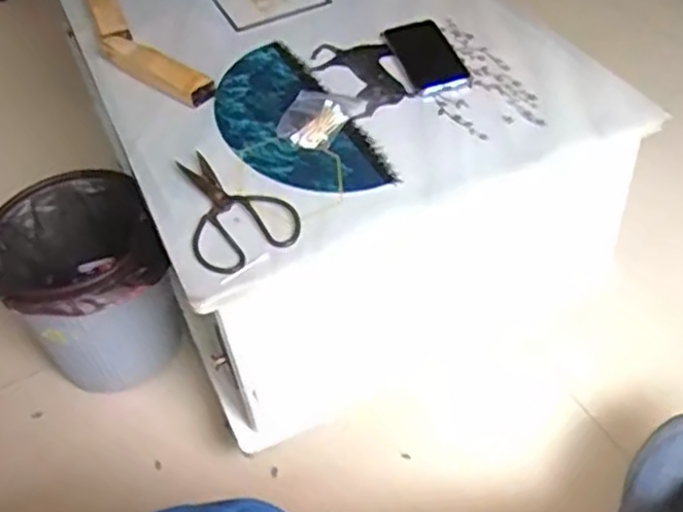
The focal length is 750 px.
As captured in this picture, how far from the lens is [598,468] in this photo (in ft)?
3.260

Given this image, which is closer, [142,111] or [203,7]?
[142,111]

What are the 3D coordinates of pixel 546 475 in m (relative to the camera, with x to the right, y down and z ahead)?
(0.276, 0.296, 1.006)

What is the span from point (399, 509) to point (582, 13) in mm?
1243

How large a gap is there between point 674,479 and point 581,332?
0.258 meters

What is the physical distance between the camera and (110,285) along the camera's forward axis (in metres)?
0.986

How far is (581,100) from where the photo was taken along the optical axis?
0.918 m

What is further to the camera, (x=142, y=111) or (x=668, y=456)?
(x=142, y=111)

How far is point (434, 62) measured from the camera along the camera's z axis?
998mm

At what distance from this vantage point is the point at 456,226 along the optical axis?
34.25 inches

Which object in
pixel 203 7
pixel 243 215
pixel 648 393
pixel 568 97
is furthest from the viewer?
pixel 203 7

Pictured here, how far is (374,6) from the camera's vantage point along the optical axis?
1101 millimetres

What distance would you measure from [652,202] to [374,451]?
26.86 inches

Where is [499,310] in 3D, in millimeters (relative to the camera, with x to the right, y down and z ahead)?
(206, 71, 974)

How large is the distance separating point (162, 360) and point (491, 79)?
0.648 m

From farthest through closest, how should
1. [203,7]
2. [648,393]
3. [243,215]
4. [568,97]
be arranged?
1. [203,7]
2. [648,393]
3. [568,97]
4. [243,215]

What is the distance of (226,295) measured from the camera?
30.03 inches

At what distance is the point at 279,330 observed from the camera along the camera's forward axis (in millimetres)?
856

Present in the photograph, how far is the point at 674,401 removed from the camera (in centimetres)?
104.5

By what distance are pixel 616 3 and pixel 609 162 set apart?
1.049 meters

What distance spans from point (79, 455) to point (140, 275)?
30.0 cm

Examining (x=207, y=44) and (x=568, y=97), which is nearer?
(x=568, y=97)

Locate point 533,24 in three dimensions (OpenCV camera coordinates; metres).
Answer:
(0.274, -0.332, 1.065)
